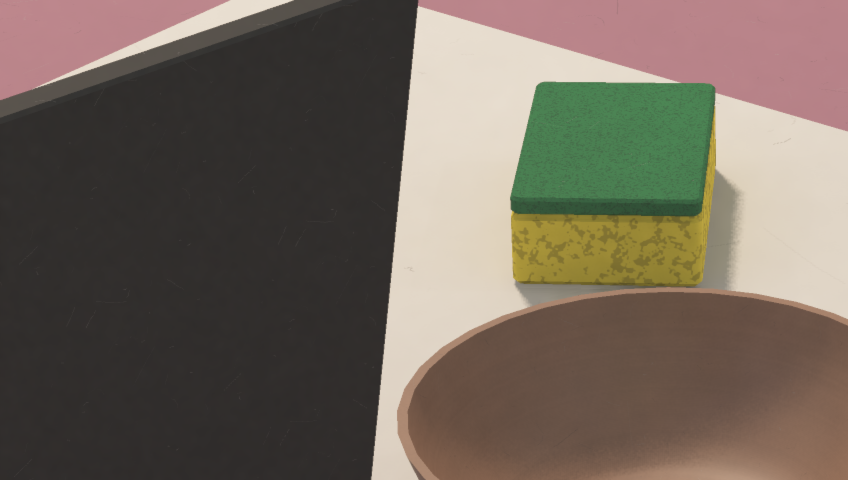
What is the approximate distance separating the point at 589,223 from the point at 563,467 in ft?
0.438

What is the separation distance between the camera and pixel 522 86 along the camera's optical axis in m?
1.308

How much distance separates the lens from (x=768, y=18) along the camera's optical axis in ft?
4.460

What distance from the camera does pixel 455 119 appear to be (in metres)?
1.283

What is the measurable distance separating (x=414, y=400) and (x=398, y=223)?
0.212 metres

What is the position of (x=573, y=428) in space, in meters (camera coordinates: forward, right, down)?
(1.043, 0.044, 0.055)

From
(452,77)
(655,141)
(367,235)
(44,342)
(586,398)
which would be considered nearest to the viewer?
(44,342)

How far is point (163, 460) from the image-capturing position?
892 millimetres

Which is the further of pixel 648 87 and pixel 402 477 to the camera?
pixel 648 87

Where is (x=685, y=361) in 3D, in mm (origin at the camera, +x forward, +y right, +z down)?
(1052, 78, 36)

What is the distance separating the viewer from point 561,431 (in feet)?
3.417

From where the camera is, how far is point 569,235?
1150 mm

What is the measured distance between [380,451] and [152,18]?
365mm

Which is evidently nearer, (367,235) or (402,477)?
(367,235)

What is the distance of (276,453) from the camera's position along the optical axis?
0.920m

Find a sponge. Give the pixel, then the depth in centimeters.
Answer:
[615, 184], 115.3 centimeters

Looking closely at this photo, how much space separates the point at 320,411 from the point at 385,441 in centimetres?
15.0

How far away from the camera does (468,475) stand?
3.319 feet
